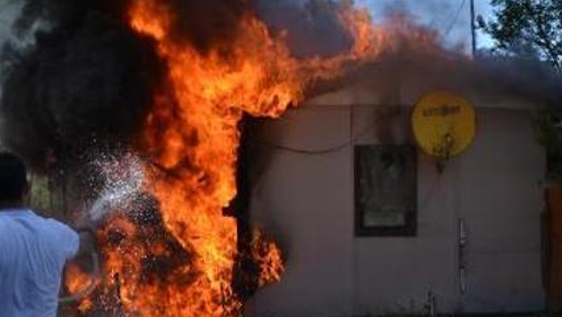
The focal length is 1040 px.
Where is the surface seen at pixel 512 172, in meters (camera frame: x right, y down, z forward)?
(2.68, 0.17, 11.97)

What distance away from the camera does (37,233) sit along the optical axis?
385cm

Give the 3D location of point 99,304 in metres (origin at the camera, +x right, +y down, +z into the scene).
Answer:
(-1.65, 1.33, 9.43)

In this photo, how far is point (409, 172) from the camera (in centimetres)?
1180

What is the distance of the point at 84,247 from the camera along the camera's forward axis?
16.2 ft

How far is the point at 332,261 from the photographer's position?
1150 cm

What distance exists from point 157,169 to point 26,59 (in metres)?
2.19

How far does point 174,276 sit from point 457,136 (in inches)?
141

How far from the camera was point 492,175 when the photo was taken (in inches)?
469

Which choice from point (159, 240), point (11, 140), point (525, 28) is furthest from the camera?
point (525, 28)

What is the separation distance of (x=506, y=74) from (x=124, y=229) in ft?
15.2

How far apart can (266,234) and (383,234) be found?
52.8 inches

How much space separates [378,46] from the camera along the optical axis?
37.8 ft

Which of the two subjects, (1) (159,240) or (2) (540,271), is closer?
(1) (159,240)

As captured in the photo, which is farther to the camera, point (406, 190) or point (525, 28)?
point (525, 28)

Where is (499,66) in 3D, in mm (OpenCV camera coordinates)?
(2455, -1034, 11661)

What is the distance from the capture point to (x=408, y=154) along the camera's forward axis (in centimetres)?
1178

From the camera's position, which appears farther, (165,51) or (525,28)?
(525,28)

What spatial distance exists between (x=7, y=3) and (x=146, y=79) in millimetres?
2455

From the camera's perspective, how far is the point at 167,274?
393 inches

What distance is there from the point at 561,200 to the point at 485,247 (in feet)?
3.33

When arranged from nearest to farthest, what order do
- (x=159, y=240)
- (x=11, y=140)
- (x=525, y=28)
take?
(x=159, y=240), (x=11, y=140), (x=525, y=28)

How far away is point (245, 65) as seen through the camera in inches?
431
